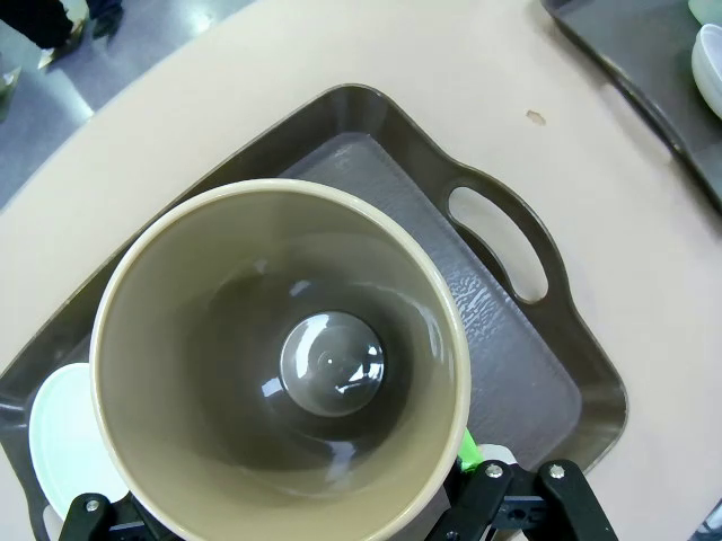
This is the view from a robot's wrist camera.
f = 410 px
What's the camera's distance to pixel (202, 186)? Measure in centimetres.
The camera is separated from pixel (202, 186) by 24.3 centimetres.
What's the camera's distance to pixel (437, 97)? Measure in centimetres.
The camera is separated from pixel (437, 97) by 27.4 centimetres.
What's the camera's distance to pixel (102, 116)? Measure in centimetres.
The camera is separated from pixel (102, 116) by 29.3 centimetres.
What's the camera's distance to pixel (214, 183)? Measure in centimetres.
The camera is separated from pixel (214, 183) by 24.6 centimetres.
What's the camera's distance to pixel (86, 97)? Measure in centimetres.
The camera is separated from pixel (86, 97) by 131.2 centimetres.
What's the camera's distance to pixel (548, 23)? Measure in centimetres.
The camera is separated from pixel (548, 23) by 28.5 centimetres.
